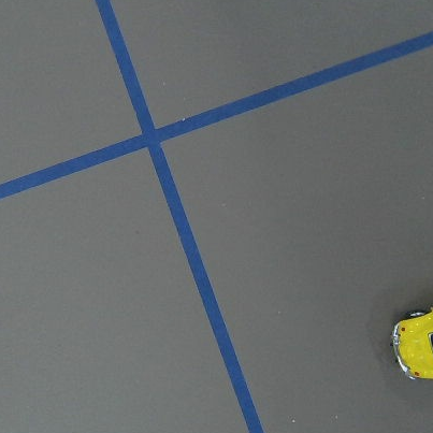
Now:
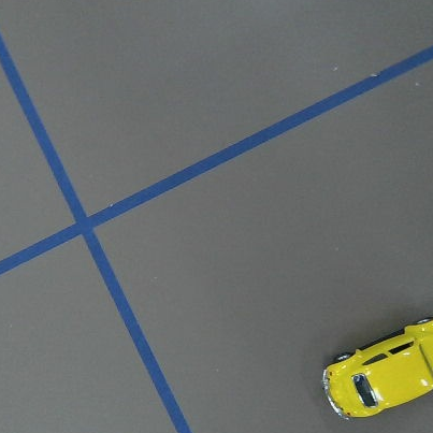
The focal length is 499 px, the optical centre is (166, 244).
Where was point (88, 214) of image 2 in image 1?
[157, 126]
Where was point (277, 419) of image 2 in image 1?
[335, 372]
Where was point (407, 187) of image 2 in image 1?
out of view
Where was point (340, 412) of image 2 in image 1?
[406, 371]
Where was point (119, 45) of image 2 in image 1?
out of view
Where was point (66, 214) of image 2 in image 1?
[132, 122]
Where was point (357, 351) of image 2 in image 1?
[432, 310]
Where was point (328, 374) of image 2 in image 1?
[399, 329]
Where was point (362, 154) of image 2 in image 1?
out of view
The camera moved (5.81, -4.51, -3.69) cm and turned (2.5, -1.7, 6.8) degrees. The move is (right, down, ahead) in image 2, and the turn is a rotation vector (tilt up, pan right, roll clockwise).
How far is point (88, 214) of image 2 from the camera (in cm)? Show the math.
Same point in image 1: (157, 126)
Lens distortion: small
Corrected for the turn = (157, 126) rotated by (-2.5, 1.7, -6.8) degrees = (159, 150)
Disparity in x = 159 − 88 = 71 px
Pixels from centre = 159 − 166 = -7 px
Depth = (focal length × move right − pixels from centre × move ahead) ÷ disparity = (499 × 5.81 − (-7) × (-3.69)) ÷ 71 = (2899.19 − 25.83) ÷ 71 = 2873.36 ÷ 71 = 40.5 cm
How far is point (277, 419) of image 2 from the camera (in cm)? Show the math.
Same point in image 1: (335, 372)
Lens distortion: small
Corrected for the turn = (335, 372) rotated by (-2.5, 1.7, -6.8) degrees = (369, 375)
Disparity in x = 369 − 277 = 92 px
Pixels from centre = 369 − 166 = 203 px
Depth = (focal length × move right − pixels from centre × move ahead) ÷ disparity = (499 × 5.81 − 203 × (-3.69)) ÷ 92 = (2899.19 − (-749.07)) ÷ 92 = 3648.26 ÷ 92 = 39.7 cm
